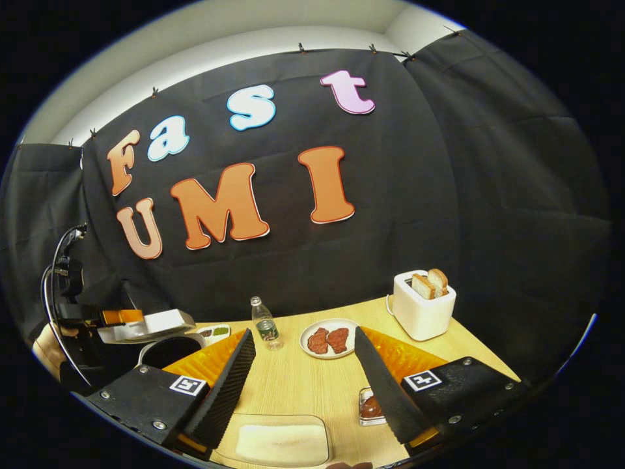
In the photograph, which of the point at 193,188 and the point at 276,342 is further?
the point at 193,188

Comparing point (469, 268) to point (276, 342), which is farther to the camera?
point (469, 268)

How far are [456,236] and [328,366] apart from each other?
797mm

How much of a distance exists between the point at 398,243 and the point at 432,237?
0.168m

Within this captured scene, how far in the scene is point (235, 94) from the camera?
636mm

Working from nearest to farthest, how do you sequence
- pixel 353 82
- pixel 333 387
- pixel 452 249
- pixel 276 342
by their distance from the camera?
pixel 333 387 < pixel 276 342 < pixel 353 82 < pixel 452 249

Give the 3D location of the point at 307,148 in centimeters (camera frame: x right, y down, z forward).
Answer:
(-1.4, -35.7, 70.8)

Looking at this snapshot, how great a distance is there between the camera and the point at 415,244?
79.5 centimetres

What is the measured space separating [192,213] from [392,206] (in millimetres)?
776

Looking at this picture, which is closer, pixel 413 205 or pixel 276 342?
pixel 276 342

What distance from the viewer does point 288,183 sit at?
73.4 centimetres

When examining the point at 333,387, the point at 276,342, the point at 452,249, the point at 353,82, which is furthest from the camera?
the point at 452,249

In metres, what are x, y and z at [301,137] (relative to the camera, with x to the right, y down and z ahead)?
(-0.037, -0.404, 0.699)

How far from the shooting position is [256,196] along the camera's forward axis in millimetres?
737

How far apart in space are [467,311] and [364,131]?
3.252ft

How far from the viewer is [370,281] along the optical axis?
0.825m

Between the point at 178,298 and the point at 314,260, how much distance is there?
0.682 m

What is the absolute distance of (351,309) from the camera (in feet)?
2.446

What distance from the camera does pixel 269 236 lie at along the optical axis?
0.773 meters

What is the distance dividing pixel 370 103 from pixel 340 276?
2.659ft

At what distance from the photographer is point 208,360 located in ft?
0.292

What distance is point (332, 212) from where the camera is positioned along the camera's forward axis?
76.1 cm

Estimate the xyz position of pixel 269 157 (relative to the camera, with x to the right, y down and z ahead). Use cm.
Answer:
(-15.2, -31.7, 71.0)
